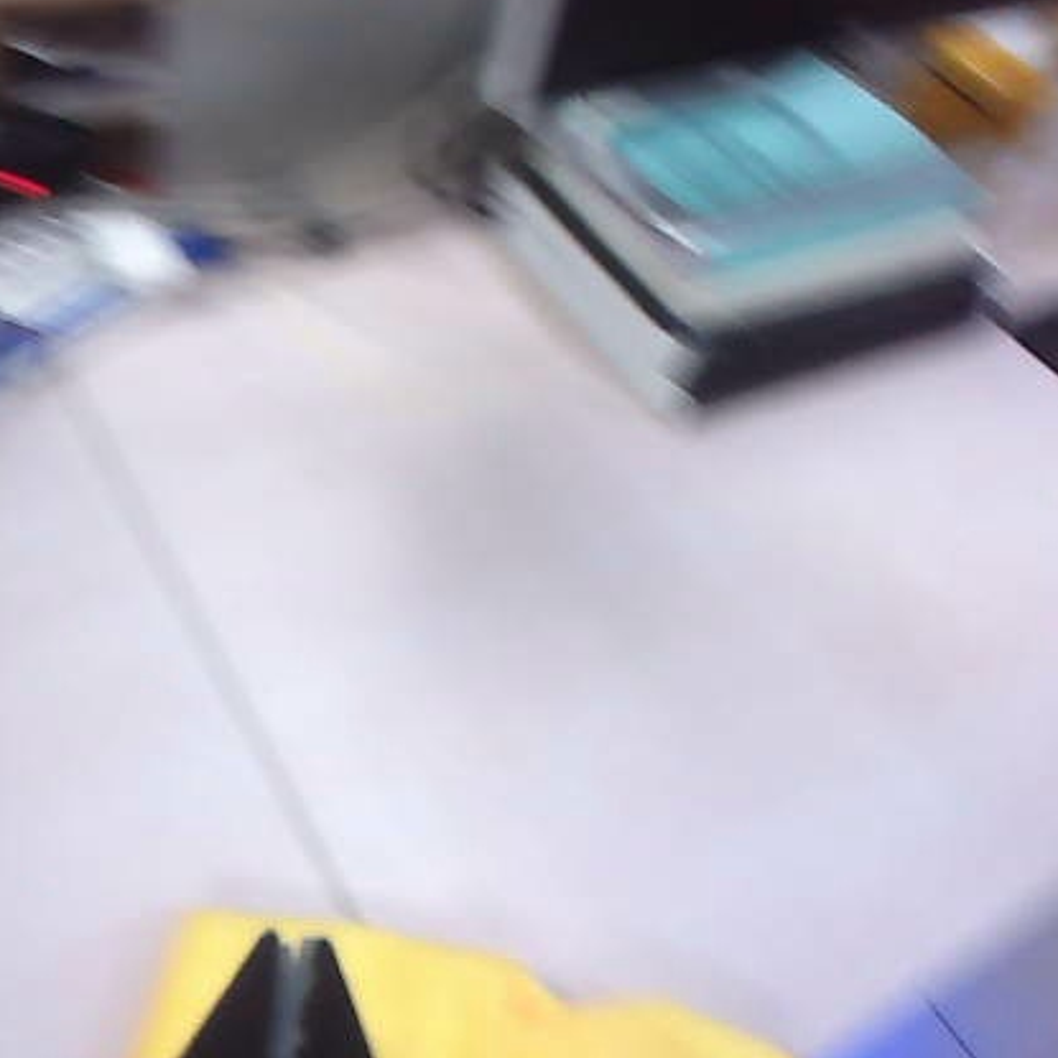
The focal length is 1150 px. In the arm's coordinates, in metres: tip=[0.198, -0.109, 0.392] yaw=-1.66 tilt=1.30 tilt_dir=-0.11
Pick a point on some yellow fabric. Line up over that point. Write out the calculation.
Yellow fabric: at (462, 1026)
Where the gripper would land: below the picture
Offset right in the picture ~ 0.068 m
Offset up in the picture ~ 0.127 m
Picture right, in the arm's axes = (cos(yaw), sin(yaw)) = (cos(-1.66), sin(-1.66)) = (-0.089, -0.996)
Picture up, in the arm's axes = (-sin(yaw), cos(yaw)) = (0.996, -0.089)
Move = offset right * picture right + offset up * picture up = 0.068 * (-0.089, -0.996) + 0.127 * (0.996, -0.089) = (0.120, -0.079) m
Goal = tip + move = (0.198, -0.109) + (0.120, -0.079) = (0.318, -0.188) m
Distance to move = sqrt(0.120**2 + (-0.079)**2) = 0.144 m
Lined up before the move (within 0.02 m)? 0.144 >= 0.02, so no
